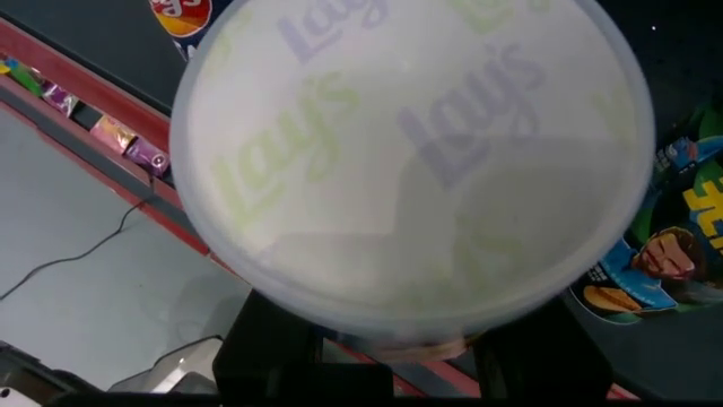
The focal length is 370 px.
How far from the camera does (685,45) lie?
326 mm

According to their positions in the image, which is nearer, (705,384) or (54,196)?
(705,384)

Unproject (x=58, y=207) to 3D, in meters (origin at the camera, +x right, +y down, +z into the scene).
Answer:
(-1.083, 0.006, 1.334)

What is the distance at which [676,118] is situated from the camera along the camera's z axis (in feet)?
1.046

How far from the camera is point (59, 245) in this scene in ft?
4.233

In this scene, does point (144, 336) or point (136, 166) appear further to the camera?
point (144, 336)

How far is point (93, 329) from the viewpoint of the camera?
46.95 inches

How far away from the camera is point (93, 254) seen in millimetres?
1278

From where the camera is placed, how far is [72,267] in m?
1.269

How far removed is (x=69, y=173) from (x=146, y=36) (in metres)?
1.303

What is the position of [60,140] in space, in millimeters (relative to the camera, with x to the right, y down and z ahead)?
(-1111, -243, 1378)

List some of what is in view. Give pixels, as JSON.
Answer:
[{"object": "white lid", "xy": [418, 158]}]

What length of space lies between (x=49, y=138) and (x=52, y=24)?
1327 mm

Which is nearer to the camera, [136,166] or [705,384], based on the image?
[705,384]

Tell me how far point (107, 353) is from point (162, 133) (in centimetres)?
114.5

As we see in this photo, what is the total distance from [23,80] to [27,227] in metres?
0.642

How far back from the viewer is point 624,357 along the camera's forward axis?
0.765 ft

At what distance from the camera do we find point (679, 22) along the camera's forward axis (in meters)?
0.317
